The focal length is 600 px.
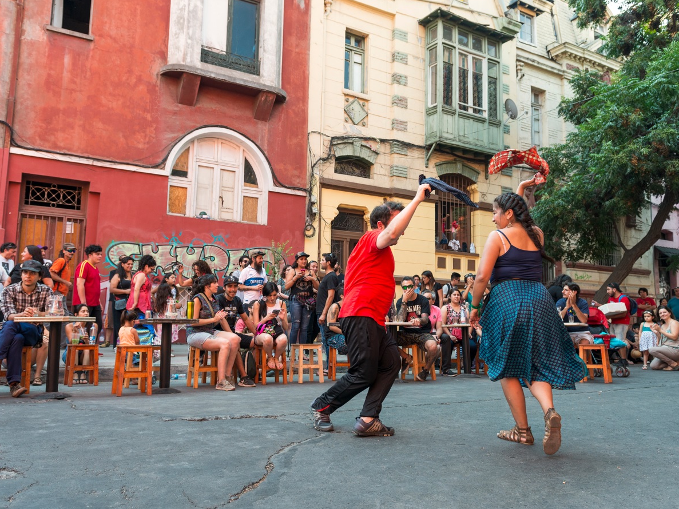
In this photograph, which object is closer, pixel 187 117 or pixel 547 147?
pixel 187 117

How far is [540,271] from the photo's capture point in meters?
4.43

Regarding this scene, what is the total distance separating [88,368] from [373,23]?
13289 millimetres

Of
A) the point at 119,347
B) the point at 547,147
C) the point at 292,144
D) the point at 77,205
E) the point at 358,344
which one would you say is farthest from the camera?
the point at 547,147

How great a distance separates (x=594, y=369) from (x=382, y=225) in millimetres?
7032

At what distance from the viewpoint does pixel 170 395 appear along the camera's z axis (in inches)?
280

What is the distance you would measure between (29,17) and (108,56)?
5.58ft

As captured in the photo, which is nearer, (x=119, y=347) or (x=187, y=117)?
(x=119, y=347)

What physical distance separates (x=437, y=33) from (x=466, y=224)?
5.89 meters

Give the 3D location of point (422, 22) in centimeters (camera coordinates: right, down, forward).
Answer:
(248, -697, 1815)

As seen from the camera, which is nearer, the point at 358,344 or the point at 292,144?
the point at 358,344

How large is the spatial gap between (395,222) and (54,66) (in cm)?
1111

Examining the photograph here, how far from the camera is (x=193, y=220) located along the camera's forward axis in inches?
552

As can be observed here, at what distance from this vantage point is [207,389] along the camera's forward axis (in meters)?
7.82

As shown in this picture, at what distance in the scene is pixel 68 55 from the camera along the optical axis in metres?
12.9

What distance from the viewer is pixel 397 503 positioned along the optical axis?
9.75 ft

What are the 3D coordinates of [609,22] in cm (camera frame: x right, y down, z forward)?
(876, -755, 1985)

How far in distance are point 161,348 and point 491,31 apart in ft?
50.6

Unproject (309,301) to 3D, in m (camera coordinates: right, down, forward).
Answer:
(-0.50, 0.79, 10.08)

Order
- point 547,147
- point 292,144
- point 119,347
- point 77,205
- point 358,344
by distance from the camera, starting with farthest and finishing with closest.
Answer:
point 547,147 > point 292,144 > point 77,205 > point 119,347 > point 358,344

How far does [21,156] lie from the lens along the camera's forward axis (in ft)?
39.8

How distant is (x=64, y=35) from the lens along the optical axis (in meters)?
12.9

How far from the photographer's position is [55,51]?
12749 millimetres
